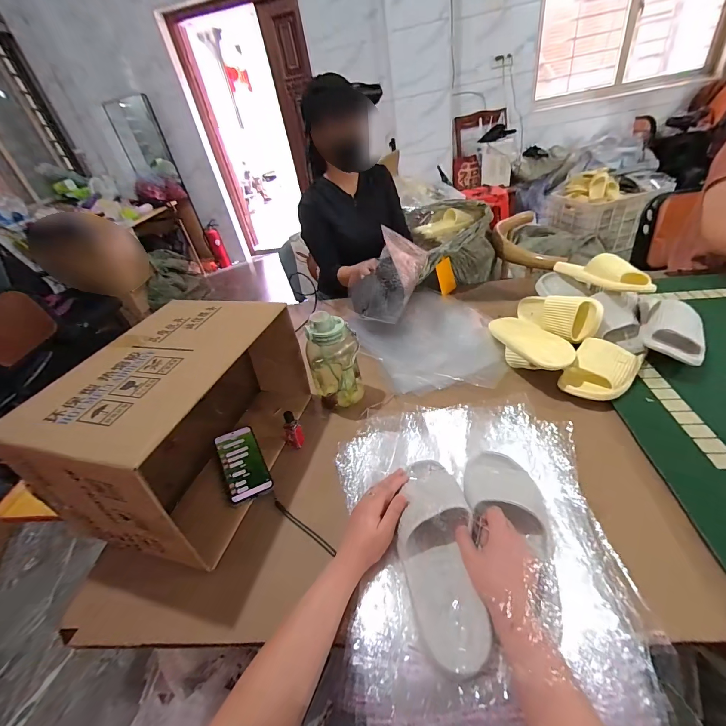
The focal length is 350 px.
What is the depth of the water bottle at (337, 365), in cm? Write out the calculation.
Opposite edges: (325, 311), (337, 407)
True size across the line of sight ≈ 20.7 cm
Size in pixels = √((337 − 325)² + (407 − 311)²) = 97 px
Depth = focal length × true size ÷ size in pixels = 350 × 20.7 ÷ 97 = 74.7 cm
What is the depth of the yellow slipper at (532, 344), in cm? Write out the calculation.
Opposite edges: (493, 336), (573, 346)
True size across the line of sight ≈ 18.2 cm
Size in pixels = √((573 − 493)² + (346 − 336)²) = 81 px
Depth = focal length × true size ÷ size in pixels = 350 × 18.2 ÷ 81 = 78.6 cm
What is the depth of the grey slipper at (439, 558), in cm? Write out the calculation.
Opposite edges: (420, 461), (459, 677)
True size across the line of sight ≈ 30.6 cm
Size in pixels = √((459 − 420)² + (677 − 461)²) = 219 px
Depth = focal length × true size ÷ size in pixels = 350 × 30.6 ÷ 219 = 48.9 cm
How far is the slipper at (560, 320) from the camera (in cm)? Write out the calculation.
Opposite edges: (516, 316), (602, 319)
True size across the line of sight ≈ 20.5 cm
Size in pixels = √((602 − 516)² + (319 − 316)²) = 86 px
Depth = focal length × true size ÷ size in pixels = 350 × 20.5 ÷ 86 = 83.4 cm
